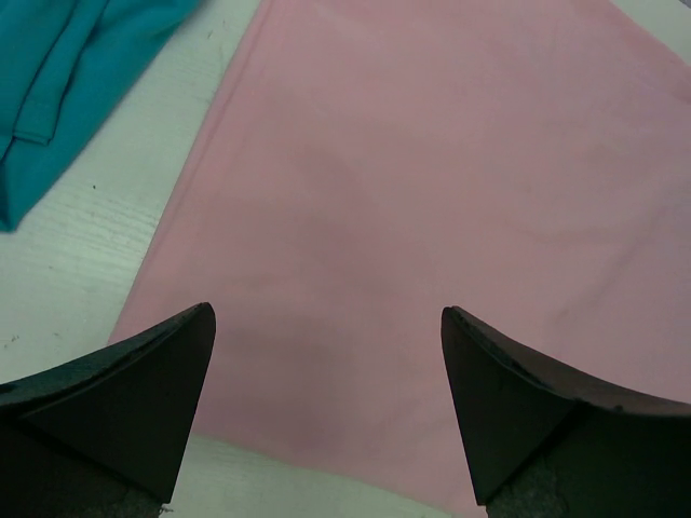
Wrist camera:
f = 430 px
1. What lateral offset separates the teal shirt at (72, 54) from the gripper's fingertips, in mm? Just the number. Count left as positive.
+142
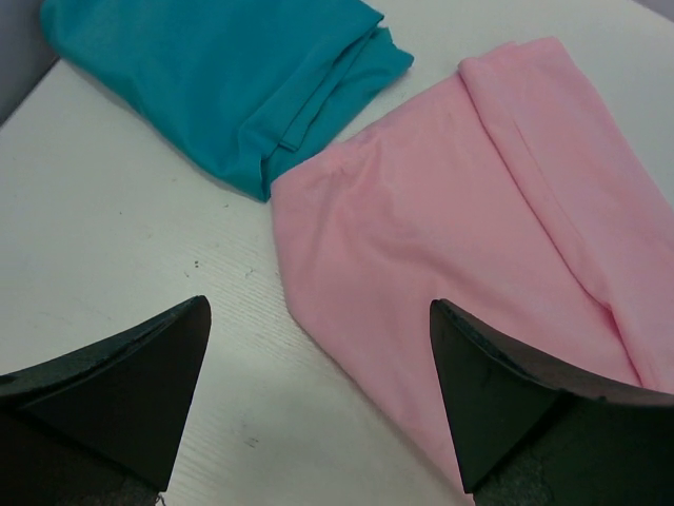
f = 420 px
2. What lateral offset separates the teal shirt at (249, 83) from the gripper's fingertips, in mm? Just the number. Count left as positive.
+68
